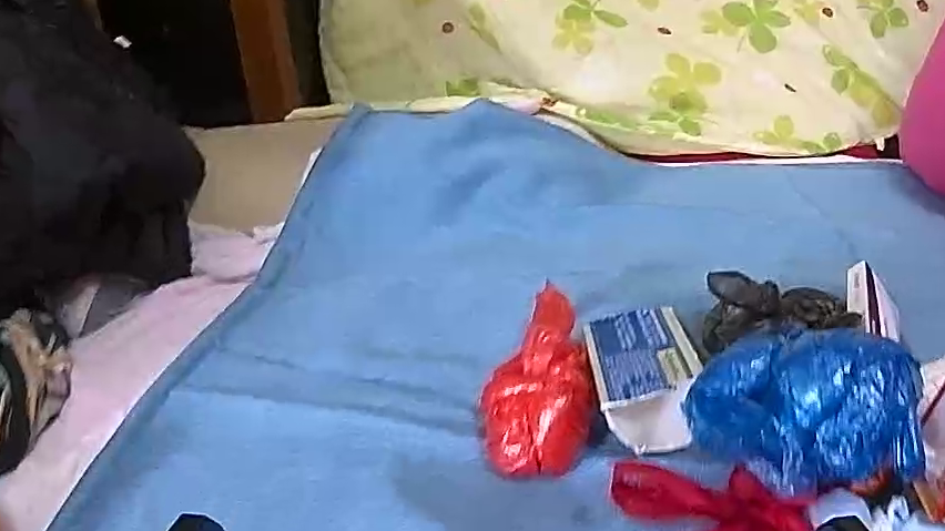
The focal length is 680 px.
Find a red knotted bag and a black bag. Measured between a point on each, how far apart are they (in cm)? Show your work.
Red knotted bag: pixel (536, 401), depth ≈ 34.5 cm
Black bag: pixel (771, 305), depth ≈ 35.2 cm
Gap across the image ≈ 13.8 cm
Depth gap = 35.2 − 34.5 = 0.7 cm
Total distance = √(gap across the image² + depth gap²) = √(13.8² + 0.7²) = 13.8 cm
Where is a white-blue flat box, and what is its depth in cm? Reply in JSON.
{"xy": [641, 365], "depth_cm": 35.9}
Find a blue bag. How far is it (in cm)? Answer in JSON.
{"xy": [810, 407], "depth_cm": 25.0}
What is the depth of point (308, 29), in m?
1.050
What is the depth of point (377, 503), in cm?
33.4
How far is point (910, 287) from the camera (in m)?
0.453
